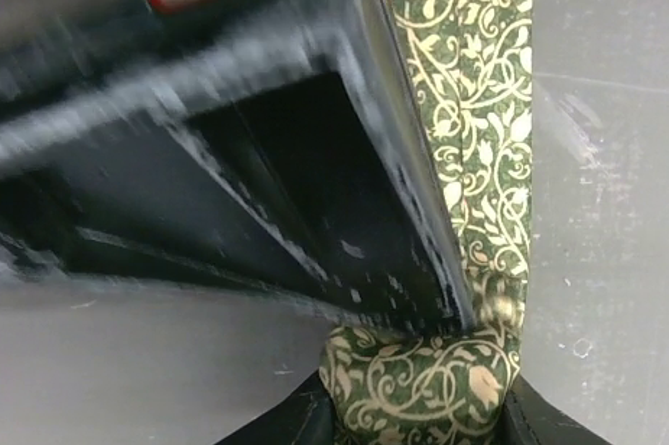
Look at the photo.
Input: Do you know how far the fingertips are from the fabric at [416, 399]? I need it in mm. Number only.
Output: 38
